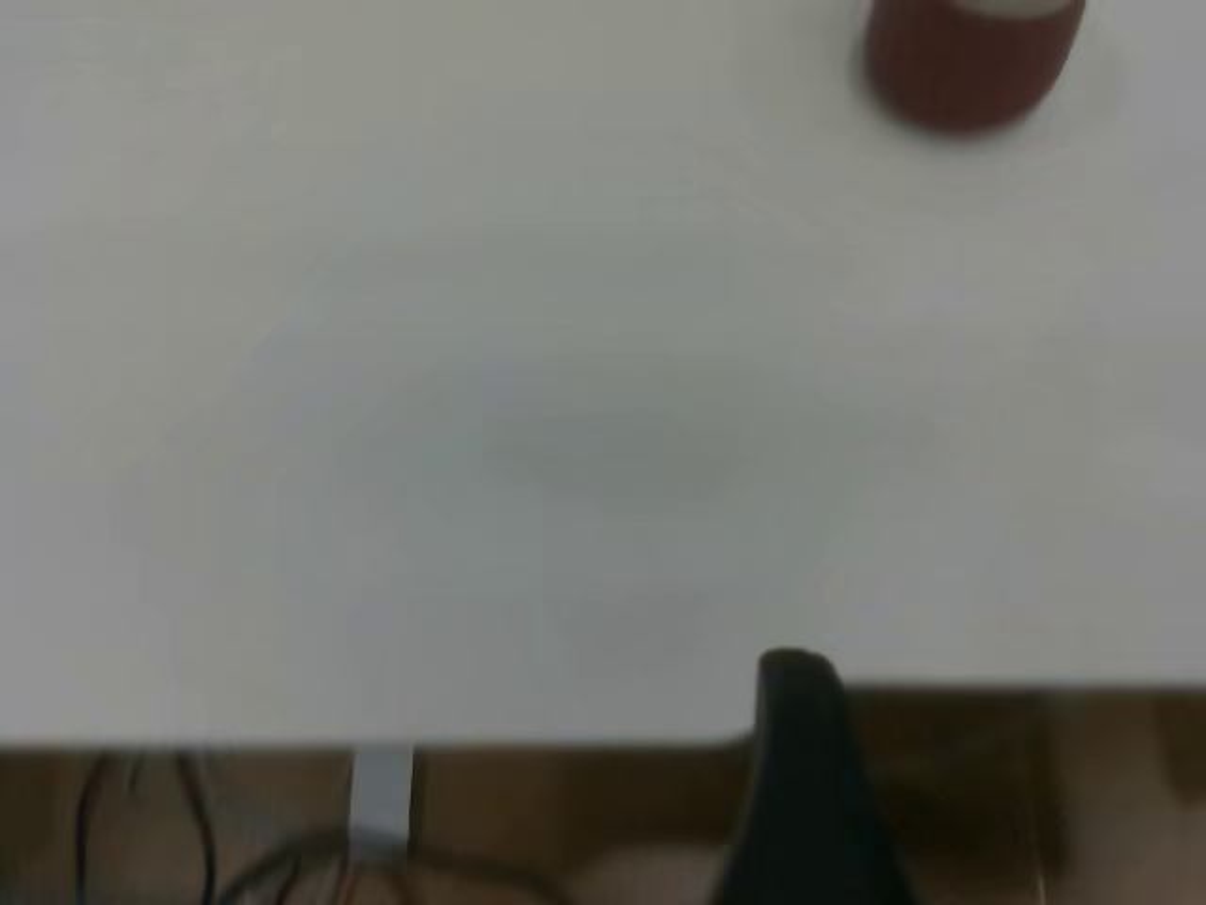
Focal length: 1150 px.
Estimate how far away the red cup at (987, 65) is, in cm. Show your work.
True size ≈ 8.6 cm
Endpoints: (867, 65), (1063, 65)
Size in the image = 1063 - 867 = 196 px
Depth = focal length · true size / size in the image = 1150 · 8.6 / 196 = 50.5 cm
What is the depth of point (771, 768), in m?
0.102
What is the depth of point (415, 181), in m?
0.533
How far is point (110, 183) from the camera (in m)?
0.530
